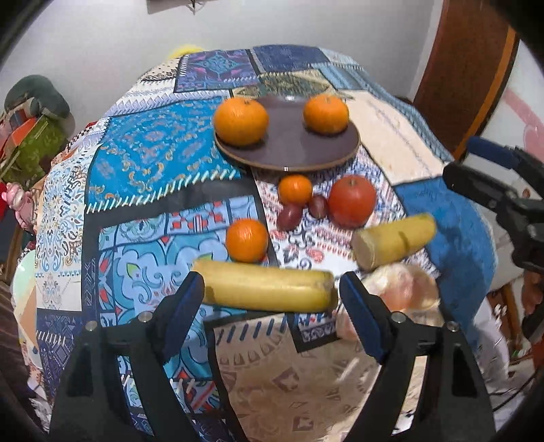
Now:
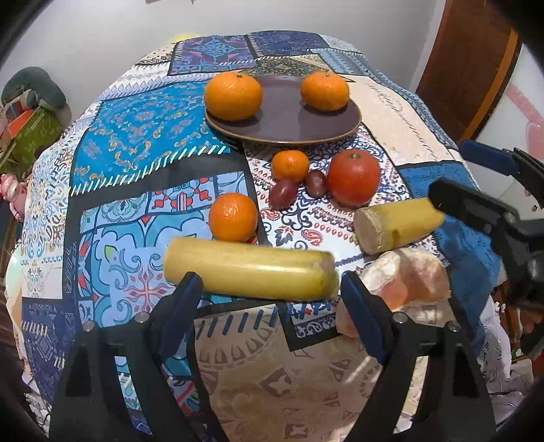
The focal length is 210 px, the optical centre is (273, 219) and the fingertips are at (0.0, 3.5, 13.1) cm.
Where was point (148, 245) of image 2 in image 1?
[169, 263]
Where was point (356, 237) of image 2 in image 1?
[353, 254]
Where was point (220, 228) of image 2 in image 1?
[236, 250]
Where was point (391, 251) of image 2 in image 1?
[384, 265]
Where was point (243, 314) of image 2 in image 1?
[257, 322]
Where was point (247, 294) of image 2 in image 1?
[260, 307]
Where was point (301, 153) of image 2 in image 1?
[305, 178]
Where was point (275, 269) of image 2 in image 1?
[283, 286]
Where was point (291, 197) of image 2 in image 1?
[296, 219]
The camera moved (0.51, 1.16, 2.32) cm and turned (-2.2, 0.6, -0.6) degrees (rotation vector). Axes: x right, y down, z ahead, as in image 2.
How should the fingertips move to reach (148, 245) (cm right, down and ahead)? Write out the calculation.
Match in image 1: (169, 263)
Lens distortion: too large to triangulate
Depth by eye ~ 14.8 cm
Right of the camera ~ -10.2 cm
Down from the camera ~ 2.2 cm
Offset = (right, down, depth) - fingertips = (-10.2, 2.2, 14.8) - (0.0, 3.5, 13.1) = (-10.2, -1.3, 1.7) cm
Would the fingertips close on that exact spot? no
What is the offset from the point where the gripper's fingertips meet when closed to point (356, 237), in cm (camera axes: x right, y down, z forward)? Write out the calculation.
Match in image 1: (353, 254)
Lens distortion: small
With the camera's turn undone = (353, 254) rotated by (2.2, -0.6, 0.6) degrees = (350, 246)
Parallax in y = 246 - 237 = 9 px, too small to triangulate
Depth by eye ~ 15.9 cm
Right of the camera ~ 6.7 cm
Down from the camera ~ 1.5 cm
Offset = (right, down, depth) - fingertips = (6.7, 1.5, 15.9) - (0.0, 3.5, 13.1) = (6.7, -2.0, 2.8) cm
Would the fingertips close on that exact spot? no
